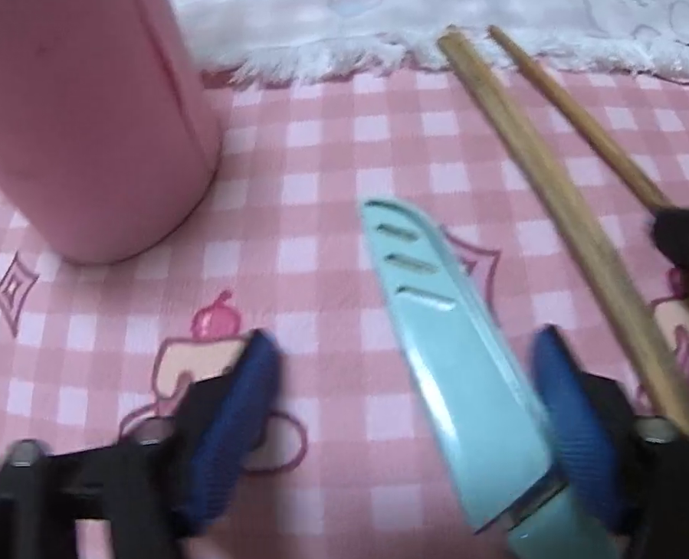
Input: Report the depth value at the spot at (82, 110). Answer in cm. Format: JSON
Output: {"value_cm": 9.9}
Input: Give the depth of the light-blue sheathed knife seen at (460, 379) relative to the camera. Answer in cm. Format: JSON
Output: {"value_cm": 11.1}
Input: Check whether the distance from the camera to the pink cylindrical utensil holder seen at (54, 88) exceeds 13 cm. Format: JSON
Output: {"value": false}
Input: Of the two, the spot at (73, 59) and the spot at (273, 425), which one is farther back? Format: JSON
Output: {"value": "spot at (273, 425)"}
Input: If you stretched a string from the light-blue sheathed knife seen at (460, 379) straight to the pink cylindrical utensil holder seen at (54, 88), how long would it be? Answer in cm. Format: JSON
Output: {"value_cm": 12.0}
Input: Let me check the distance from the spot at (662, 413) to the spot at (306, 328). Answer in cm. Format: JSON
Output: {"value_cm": 10.3}
